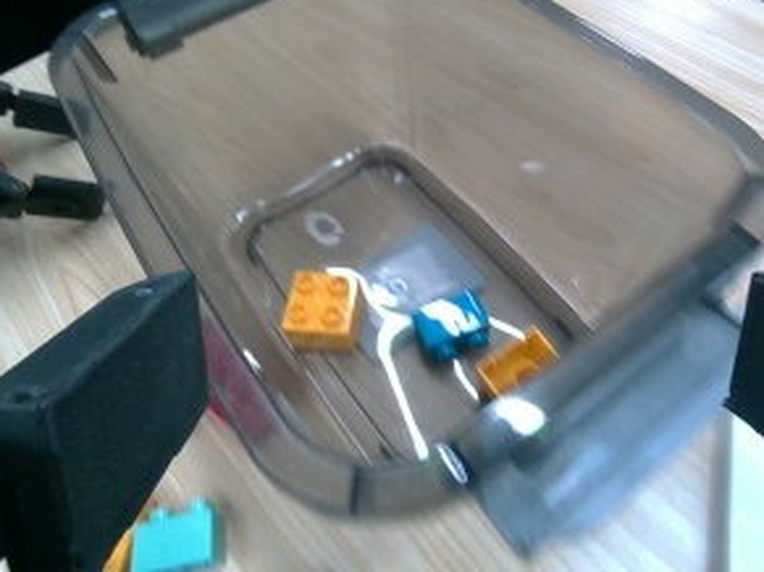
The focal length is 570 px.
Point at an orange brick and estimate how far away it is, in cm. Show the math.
Pixel: (318, 321)
Opposite edges: (285, 307), (358, 313)
Apparent span = √((358 − 285)² + (313 − 307)²) = 73 px
True span ≈ 3.4 cm
Depth = focal length × true span ÷ apparent span = 570 × 3.4 ÷ 73 = 26.5 cm
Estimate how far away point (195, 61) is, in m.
0.264
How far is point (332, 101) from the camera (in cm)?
32.5
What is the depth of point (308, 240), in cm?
31.7
